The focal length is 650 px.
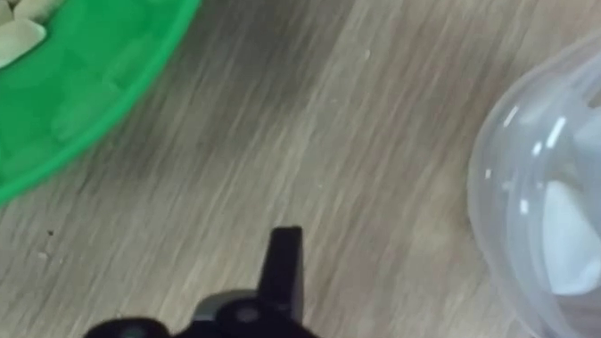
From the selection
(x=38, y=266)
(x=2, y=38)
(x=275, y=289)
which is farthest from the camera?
(x=38, y=266)

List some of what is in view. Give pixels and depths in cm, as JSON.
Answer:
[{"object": "green bowl", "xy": [163, 11], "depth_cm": 13.2}]

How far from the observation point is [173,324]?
0.203 meters

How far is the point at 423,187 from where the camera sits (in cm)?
20.9

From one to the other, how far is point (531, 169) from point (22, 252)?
0.141 metres

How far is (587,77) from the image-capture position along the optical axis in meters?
0.152

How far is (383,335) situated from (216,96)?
0.310ft

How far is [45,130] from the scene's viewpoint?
143 mm

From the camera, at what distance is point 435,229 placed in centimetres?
21.2

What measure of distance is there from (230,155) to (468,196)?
0.074m

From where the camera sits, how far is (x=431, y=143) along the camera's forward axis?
0.208m

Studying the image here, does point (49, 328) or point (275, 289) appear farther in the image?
point (49, 328)

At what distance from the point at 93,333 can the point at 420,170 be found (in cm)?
12.4

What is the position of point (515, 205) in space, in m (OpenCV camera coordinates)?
(0.050, 0.009, 0.148)

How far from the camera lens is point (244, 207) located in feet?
0.658

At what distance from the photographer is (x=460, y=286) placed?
0.217 metres

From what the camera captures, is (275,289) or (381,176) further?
(381,176)

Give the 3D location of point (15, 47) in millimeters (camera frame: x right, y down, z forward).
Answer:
(-70, -30, 170)
